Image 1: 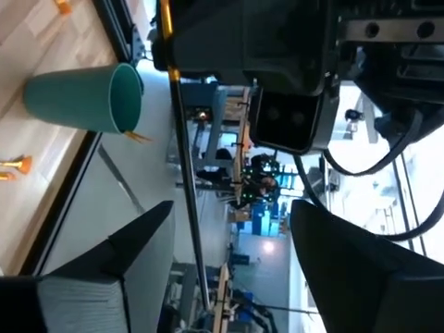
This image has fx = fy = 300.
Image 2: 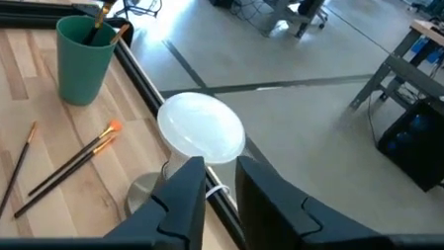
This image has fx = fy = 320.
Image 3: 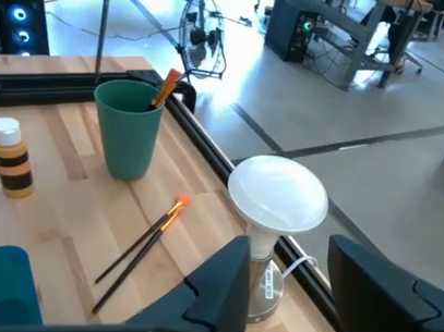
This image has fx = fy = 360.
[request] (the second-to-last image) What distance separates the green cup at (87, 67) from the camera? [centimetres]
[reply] 46.7 cm
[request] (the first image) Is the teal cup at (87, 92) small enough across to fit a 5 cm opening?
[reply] no
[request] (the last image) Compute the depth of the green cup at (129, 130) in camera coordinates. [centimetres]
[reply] 45.5 cm
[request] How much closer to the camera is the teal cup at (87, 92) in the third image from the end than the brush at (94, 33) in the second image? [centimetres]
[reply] 16.2 cm
